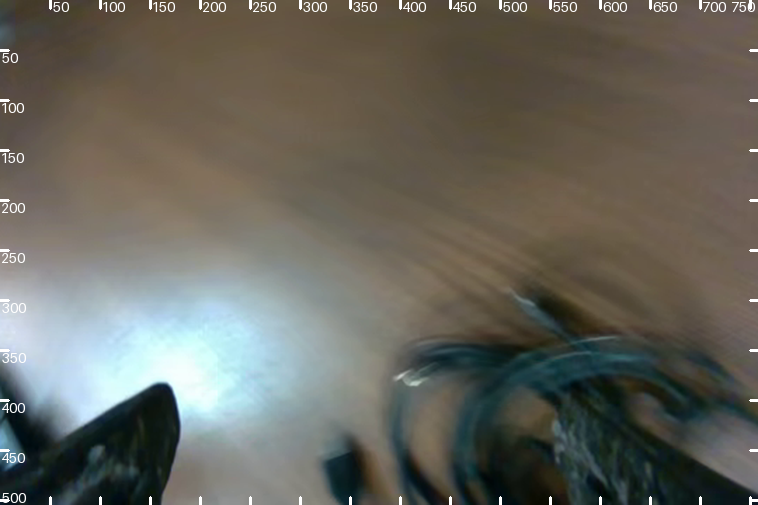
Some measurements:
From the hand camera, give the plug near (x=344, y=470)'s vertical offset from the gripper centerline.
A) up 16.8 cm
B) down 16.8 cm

B)

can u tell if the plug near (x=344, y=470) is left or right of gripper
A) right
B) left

B)

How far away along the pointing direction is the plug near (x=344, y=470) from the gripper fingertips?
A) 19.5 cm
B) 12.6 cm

B)

